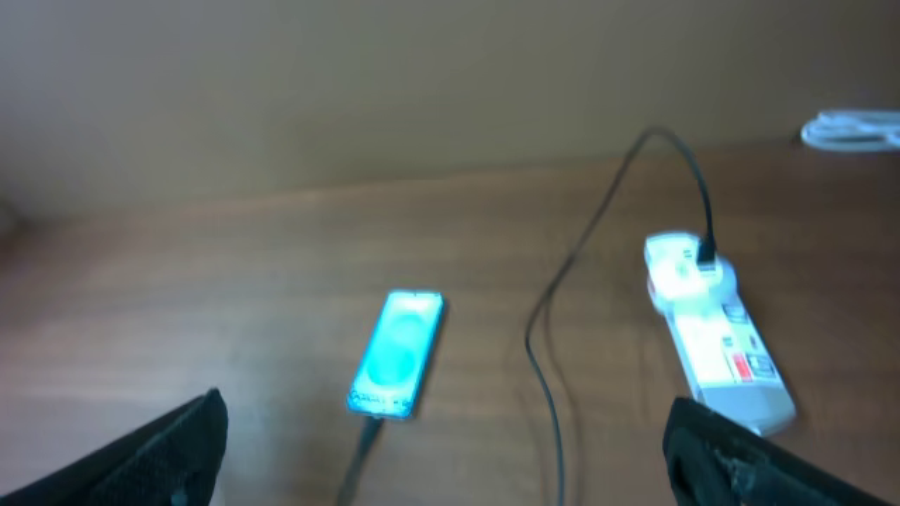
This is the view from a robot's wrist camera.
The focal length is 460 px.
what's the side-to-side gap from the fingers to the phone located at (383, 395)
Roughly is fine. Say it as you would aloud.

left: six centimetres

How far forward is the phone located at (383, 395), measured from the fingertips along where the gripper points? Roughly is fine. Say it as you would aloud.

twenty-seven centimetres

